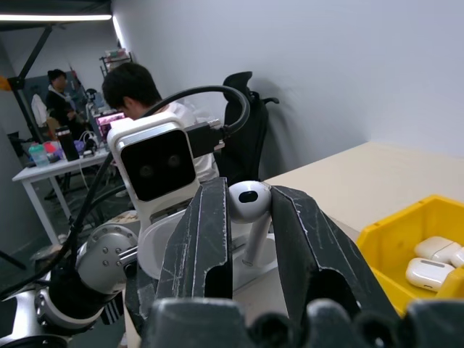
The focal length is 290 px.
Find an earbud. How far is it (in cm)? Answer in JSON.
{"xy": [250, 196], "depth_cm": 9.8}
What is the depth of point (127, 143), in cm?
15.7
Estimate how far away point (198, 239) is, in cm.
6.4
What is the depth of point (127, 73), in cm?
111.2
